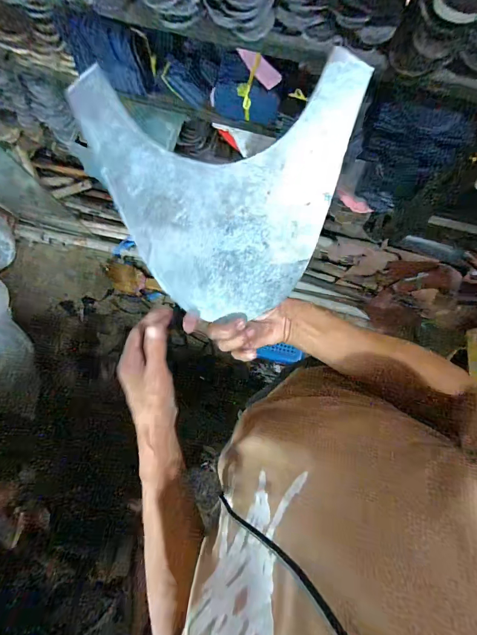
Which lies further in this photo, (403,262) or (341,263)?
(341,263)

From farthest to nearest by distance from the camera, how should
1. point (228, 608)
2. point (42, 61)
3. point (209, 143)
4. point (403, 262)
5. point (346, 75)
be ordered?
point (403, 262) > point (209, 143) > point (42, 61) > point (346, 75) > point (228, 608)

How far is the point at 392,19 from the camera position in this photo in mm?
510

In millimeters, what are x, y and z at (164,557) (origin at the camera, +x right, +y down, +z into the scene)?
(-77, 251, 353)

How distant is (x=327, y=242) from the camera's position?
1.274 meters

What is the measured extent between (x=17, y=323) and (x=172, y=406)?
4.631 feet

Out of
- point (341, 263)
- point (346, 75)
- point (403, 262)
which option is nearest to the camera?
point (346, 75)

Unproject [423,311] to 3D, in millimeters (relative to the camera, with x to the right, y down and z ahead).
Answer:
(660, -21, 1204)

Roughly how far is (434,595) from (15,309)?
5.595ft

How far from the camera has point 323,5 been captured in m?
0.518

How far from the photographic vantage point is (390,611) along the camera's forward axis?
147 millimetres

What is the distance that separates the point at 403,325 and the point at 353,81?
3.479ft

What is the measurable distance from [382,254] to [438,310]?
0.921ft

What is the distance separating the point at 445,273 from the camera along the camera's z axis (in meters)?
1.122

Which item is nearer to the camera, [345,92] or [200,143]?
[345,92]

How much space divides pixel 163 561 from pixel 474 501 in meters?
0.318

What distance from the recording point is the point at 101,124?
360 mm

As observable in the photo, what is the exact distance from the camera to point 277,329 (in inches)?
17.00

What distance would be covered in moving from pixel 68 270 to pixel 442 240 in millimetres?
1480

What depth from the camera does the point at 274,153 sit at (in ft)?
1.192

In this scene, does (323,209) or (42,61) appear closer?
(323,209)

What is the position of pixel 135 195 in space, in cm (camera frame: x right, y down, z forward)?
(-11.3, -13.4, 37.0)

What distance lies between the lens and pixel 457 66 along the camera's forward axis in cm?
54.3
